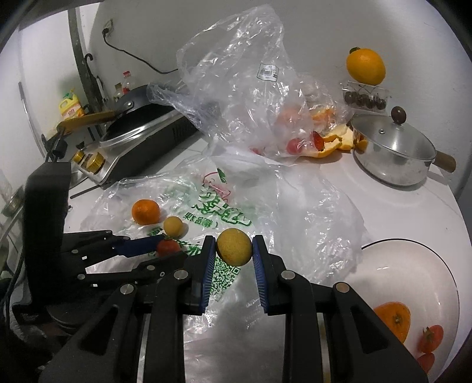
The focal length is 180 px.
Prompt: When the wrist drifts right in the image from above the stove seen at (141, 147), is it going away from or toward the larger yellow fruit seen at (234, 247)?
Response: Toward

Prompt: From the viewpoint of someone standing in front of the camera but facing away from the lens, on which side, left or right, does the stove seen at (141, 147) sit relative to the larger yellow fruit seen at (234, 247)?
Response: Left

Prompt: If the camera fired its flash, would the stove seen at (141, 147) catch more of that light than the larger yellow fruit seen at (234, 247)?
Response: No

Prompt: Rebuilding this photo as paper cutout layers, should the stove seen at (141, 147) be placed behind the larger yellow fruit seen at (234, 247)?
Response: Yes

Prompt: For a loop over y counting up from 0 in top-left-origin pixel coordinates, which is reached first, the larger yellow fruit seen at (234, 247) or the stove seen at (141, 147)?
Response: The stove

